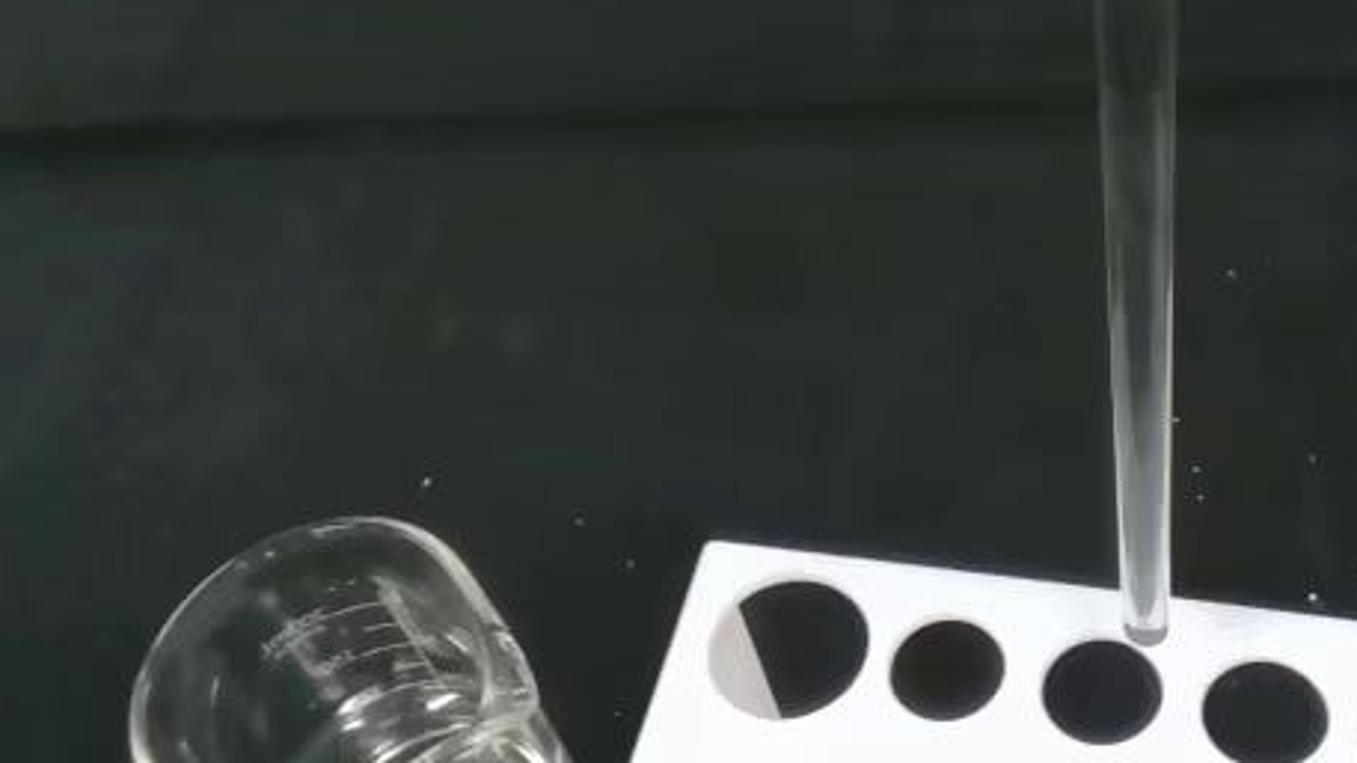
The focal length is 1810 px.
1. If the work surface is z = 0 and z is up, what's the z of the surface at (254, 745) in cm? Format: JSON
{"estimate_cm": 5.8}
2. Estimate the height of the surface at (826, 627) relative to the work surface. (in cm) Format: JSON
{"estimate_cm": 3.6}
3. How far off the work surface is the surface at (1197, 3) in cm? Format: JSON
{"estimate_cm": 0.0}
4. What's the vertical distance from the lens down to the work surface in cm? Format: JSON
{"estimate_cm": 38.9}
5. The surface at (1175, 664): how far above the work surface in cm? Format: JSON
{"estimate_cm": 8.8}
